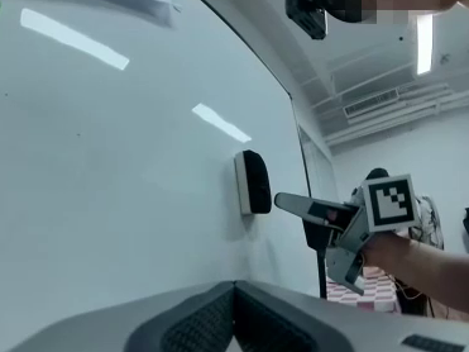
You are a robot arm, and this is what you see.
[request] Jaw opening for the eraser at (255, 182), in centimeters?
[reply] 5.2 centimeters.
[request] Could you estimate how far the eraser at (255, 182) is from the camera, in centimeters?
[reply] 30.2 centimeters.
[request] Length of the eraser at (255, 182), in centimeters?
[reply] 10.9 centimeters.
